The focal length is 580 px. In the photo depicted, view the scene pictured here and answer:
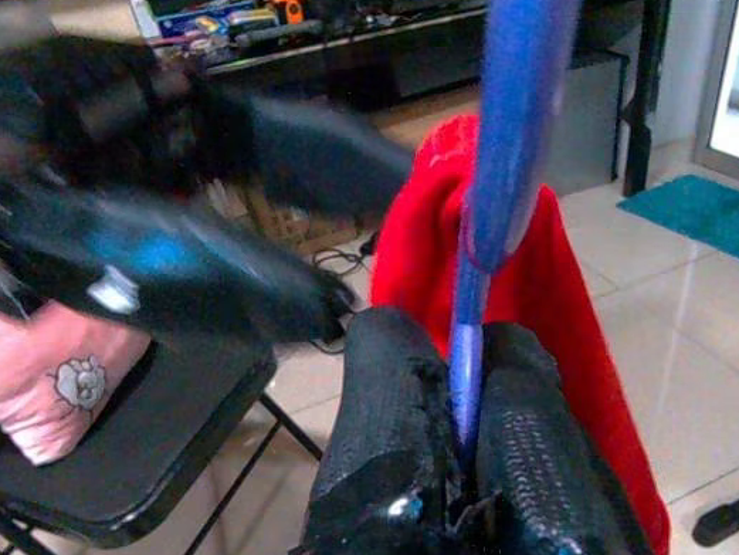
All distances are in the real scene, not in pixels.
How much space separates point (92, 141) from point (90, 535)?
0.724 m

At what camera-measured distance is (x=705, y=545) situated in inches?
33.68

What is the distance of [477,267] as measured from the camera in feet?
0.210

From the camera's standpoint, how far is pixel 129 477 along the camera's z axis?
75.4cm

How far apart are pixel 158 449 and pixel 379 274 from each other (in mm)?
765

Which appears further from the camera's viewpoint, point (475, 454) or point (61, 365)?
point (61, 365)

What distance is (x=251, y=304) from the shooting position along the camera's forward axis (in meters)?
0.092

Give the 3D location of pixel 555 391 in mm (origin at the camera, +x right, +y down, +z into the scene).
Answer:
(23, 14, 70)

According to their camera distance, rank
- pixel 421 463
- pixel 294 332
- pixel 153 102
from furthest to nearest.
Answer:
1. pixel 153 102
2. pixel 294 332
3. pixel 421 463

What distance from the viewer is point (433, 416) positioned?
2.58 inches

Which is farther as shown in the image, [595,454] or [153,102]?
[153,102]

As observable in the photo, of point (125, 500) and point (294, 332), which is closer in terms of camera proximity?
point (294, 332)

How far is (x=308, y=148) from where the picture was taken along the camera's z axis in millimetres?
158

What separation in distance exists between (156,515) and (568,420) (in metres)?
0.774

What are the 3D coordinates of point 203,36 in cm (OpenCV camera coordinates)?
(-42.9, -62.6, 152.2)

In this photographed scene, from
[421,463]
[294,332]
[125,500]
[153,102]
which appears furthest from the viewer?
[125,500]

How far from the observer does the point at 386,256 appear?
11.4 cm

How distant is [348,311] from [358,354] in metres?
0.013

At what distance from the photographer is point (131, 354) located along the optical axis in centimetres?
90.4

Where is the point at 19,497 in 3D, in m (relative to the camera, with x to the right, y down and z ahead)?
(-0.459, 0.290, 0.770)

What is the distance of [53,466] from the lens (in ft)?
2.626

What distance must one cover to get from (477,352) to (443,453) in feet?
0.054

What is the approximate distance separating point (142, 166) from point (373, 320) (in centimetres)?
8.7
